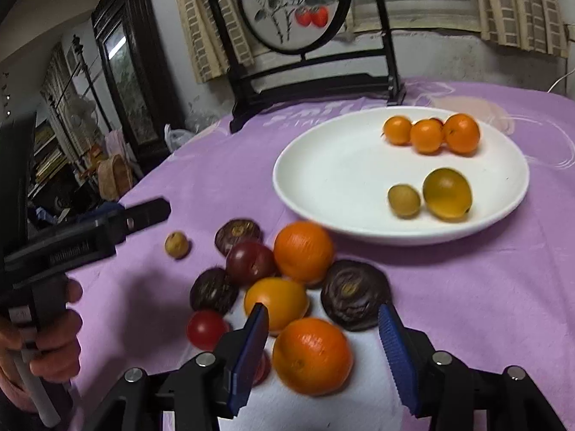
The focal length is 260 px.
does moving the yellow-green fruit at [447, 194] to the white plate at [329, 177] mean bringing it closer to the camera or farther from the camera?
farther
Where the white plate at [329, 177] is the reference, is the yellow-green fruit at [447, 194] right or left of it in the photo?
right
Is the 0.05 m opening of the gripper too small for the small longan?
no
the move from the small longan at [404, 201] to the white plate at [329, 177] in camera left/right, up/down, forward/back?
left: 0.06 m / up: 0.04 m / forward: 0.08 m
